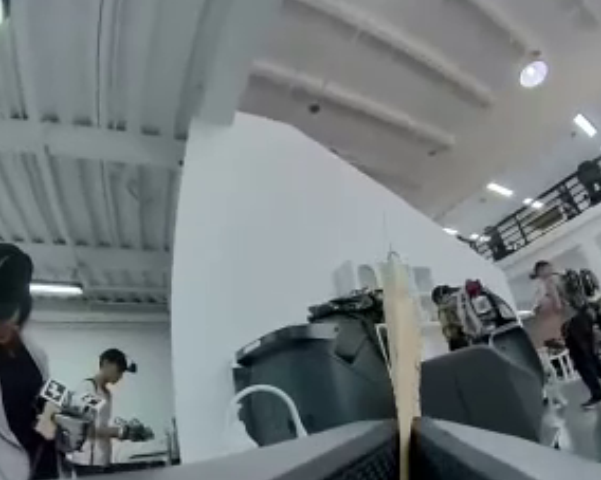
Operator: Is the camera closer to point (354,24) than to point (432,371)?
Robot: Nope.
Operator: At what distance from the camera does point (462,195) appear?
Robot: 6.6m.
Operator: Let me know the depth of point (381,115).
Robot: 5.9m.
